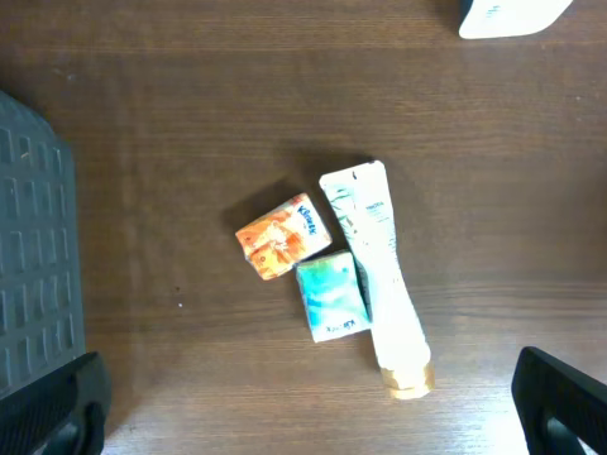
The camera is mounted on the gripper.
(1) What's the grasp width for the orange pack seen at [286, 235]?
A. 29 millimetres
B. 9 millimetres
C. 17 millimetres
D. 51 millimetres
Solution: D. 51 millimetres
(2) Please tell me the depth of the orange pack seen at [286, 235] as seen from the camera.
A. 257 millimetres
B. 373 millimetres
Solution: B. 373 millimetres
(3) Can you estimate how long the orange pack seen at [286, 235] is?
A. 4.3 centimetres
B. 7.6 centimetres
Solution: B. 7.6 centimetres
